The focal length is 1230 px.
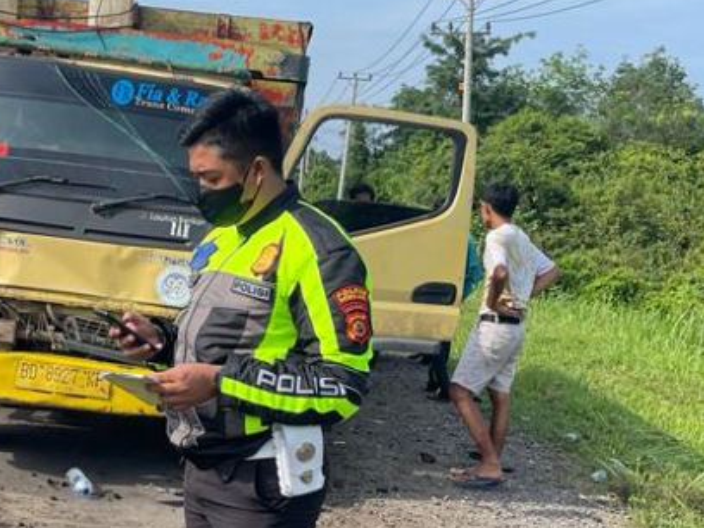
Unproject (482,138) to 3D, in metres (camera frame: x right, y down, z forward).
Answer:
(3.77, -3.70, 37.48)

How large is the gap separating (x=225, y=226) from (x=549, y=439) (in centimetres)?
662

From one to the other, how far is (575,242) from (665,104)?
19.7 m

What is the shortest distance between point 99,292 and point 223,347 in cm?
367

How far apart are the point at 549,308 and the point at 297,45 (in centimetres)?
988

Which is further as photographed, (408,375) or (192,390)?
(408,375)

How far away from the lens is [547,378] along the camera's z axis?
11759mm

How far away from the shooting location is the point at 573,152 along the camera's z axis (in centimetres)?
3145

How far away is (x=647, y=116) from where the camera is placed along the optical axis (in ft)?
132

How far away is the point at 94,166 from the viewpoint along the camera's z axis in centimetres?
691

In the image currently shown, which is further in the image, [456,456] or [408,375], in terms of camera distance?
[408,375]

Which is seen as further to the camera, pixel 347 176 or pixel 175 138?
pixel 347 176

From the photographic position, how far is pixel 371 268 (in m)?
7.61

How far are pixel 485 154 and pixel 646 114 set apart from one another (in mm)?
10963

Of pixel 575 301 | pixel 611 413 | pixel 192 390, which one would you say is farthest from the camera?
pixel 575 301

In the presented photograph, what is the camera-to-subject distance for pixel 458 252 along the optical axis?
7764 millimetres

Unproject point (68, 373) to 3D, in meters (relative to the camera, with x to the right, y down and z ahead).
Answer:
(-1.53, 0.59, 6.47)

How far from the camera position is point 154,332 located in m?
3.25

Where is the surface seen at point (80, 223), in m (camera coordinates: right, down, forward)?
(-1.51, -0.23, 6.71)

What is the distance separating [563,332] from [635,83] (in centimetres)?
3627

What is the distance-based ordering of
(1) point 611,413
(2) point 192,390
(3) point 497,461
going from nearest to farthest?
(2) point 192,390 < (3) point 497,461 < (1) point 611,413

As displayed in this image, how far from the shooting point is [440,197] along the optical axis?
8322mm

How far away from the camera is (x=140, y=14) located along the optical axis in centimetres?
853
